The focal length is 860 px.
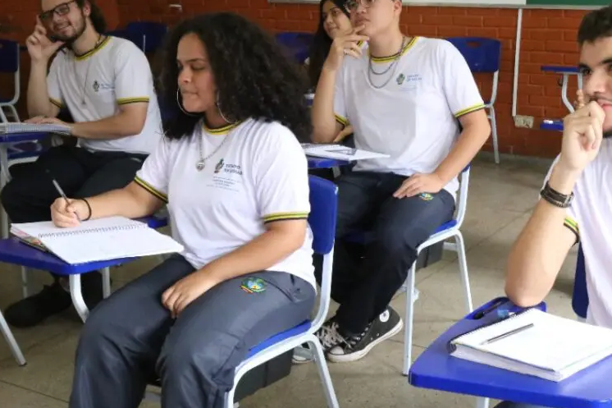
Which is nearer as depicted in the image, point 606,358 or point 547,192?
point 606,358

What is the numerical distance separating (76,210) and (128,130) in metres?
1.33

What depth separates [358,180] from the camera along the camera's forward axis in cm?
312

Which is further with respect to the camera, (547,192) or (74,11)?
(74,11)

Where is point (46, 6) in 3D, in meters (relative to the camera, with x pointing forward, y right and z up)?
(3.68, -1.06, 0.81)

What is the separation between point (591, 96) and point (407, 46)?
1583 millimetres

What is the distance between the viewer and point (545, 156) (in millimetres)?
5944

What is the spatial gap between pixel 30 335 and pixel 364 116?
1.51 meters

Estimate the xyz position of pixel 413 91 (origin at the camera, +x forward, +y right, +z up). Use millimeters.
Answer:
(3069, 380, 398)

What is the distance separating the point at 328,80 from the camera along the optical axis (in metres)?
3.21

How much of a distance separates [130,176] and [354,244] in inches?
38.1

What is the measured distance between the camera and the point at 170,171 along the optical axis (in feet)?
7.78

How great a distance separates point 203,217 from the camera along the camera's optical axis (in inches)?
87.2

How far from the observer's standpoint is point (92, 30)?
3734mm

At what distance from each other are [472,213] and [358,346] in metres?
1.96

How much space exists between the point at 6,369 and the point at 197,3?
4661 millimetres

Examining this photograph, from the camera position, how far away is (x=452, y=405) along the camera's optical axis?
263cm

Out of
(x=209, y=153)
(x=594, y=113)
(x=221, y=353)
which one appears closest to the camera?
(x=594, y=113)

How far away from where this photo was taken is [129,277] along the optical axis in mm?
4018

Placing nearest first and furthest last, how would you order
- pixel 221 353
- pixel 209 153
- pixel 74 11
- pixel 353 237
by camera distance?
pixel 221 353
pixel 209 153
pixel 353 237
pixel 74 11

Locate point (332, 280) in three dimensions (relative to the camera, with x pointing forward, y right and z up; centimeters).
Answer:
(304, 9, -27)

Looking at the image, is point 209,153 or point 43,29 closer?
point 209,153

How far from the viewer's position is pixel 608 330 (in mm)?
1438
